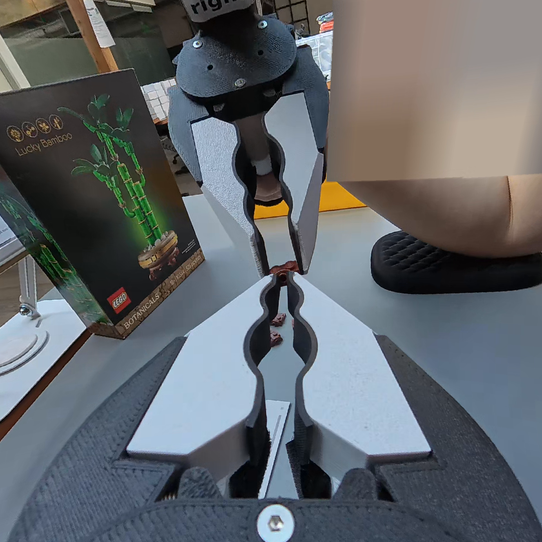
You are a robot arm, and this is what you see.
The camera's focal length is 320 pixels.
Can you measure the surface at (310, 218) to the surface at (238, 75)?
9.6 cm
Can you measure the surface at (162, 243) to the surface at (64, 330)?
18.4 cm
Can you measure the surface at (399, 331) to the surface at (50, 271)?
38.9 cm
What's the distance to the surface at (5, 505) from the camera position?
25.3 cm
